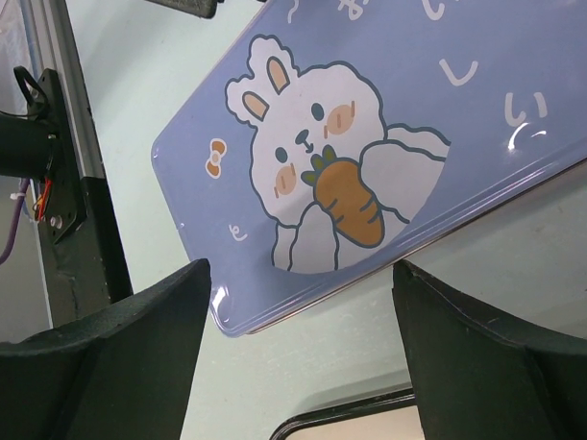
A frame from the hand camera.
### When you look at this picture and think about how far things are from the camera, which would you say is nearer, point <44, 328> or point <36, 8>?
point <44, 328>

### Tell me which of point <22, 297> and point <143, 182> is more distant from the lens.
point <22, 297>

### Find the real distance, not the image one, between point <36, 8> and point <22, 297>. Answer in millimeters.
368

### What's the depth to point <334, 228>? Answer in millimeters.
147

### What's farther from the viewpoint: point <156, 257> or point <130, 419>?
point <156, 257>

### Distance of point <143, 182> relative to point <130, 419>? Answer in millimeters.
273

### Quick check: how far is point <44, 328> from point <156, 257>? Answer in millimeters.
223

